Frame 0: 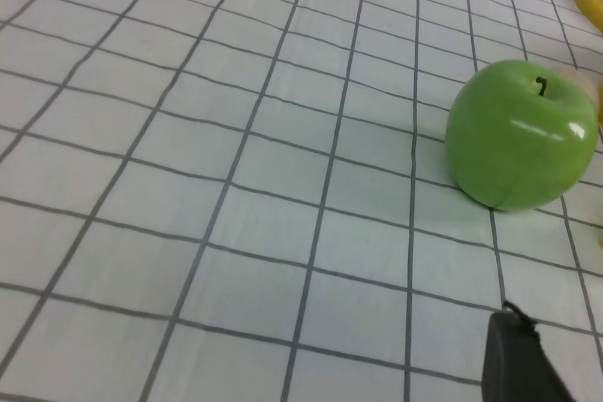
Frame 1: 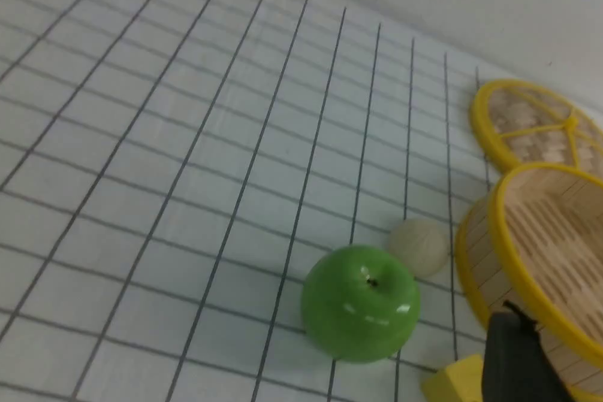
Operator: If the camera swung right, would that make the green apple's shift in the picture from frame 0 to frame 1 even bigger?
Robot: yes
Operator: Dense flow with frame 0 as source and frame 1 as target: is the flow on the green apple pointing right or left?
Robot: left
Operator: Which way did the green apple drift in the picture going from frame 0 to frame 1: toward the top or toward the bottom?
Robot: toward the bottom
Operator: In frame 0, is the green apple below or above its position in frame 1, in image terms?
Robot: above
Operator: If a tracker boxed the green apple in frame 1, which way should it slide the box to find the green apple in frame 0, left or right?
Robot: right
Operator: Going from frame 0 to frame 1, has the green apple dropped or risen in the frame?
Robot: dropped
